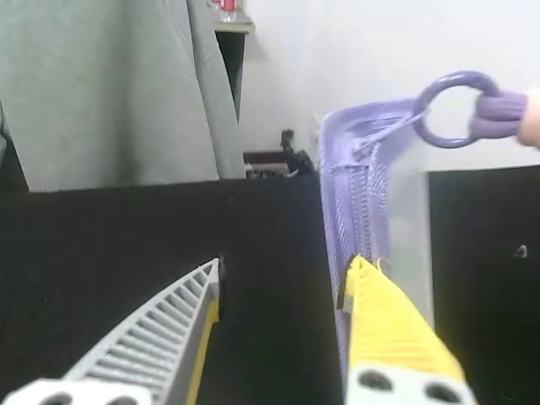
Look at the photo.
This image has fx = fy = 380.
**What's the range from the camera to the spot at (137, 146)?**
Roughly 66 cm

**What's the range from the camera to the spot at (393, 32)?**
Roughly 106 cm

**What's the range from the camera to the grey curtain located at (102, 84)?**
Roughly 58 cm

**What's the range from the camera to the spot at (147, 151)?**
Roughly 67 cm

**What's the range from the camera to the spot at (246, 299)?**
Roughly 34 cm

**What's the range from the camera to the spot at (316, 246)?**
Roughly 42 cm

